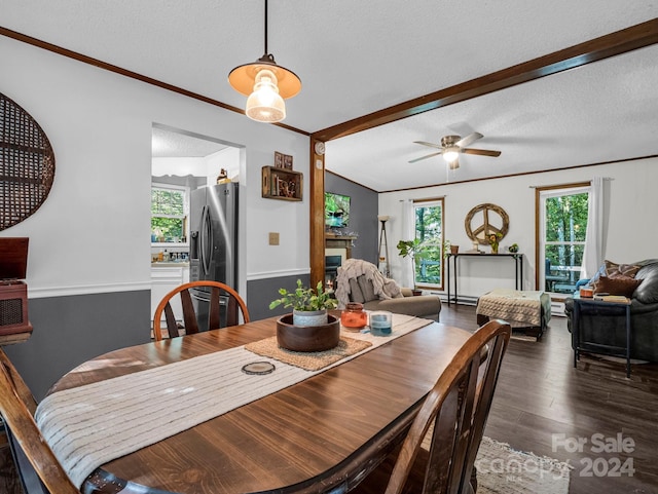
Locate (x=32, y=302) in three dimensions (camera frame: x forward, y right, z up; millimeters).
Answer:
(2078, -1796, -336)

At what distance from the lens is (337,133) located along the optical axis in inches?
143

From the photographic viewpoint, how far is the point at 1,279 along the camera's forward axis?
181cm

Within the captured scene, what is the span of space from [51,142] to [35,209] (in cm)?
44

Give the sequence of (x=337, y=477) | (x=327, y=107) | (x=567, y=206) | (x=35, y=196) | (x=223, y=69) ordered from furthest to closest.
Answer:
(x=567, y=206), (x=327, y=107), (x=223, y=69), (x=35, y=196), (x=337, y=477)

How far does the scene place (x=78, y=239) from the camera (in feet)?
7.41

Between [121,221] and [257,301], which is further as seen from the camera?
[257,301]

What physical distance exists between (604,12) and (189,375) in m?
2.77

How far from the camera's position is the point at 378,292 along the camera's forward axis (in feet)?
12.4

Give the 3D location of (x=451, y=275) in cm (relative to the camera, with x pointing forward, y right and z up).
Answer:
(693, 248, -58)

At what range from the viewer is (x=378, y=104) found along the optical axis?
10.2 feet

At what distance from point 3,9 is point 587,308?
487cm

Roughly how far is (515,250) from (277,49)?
538 cm

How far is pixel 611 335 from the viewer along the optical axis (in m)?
3.34

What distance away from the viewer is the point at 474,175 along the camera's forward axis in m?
6.37

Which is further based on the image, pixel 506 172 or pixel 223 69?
pixel 506 172

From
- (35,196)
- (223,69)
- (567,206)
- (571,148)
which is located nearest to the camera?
(35,196)

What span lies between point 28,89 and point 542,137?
5308 millimetres

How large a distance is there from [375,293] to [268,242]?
1.30 metres

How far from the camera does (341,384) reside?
1027 mm

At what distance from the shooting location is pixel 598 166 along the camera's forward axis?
5383 millimetres

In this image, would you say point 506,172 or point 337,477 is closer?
point 337,477

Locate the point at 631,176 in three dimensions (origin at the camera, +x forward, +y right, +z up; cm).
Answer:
(511, 451, 106)
